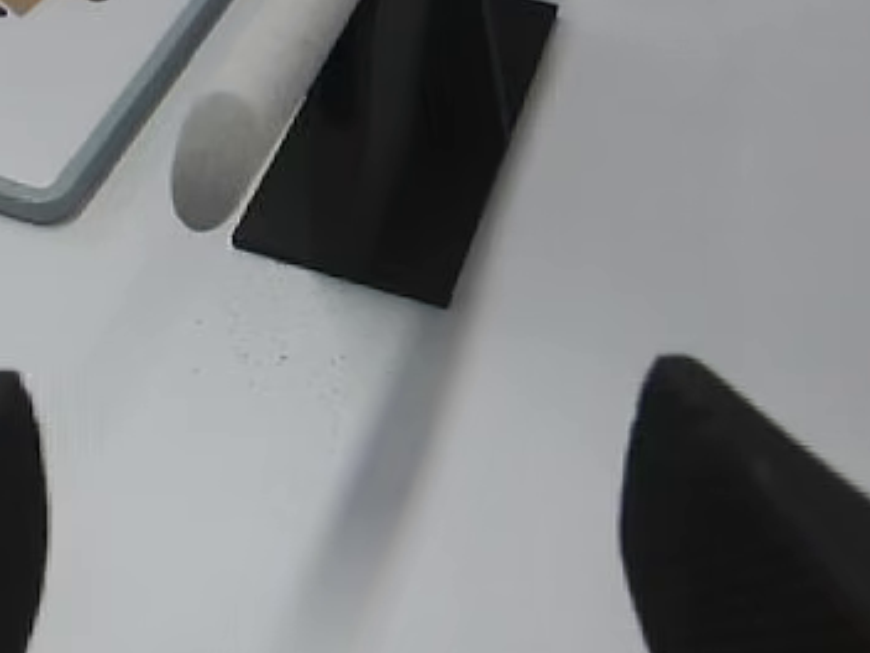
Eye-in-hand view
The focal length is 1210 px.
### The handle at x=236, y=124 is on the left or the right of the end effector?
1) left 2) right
1

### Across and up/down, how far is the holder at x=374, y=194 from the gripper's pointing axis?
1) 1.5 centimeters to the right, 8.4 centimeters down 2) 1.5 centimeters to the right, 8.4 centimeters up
1

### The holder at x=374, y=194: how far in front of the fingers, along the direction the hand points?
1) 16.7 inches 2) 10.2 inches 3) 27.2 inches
2

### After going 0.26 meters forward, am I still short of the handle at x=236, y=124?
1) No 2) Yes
1

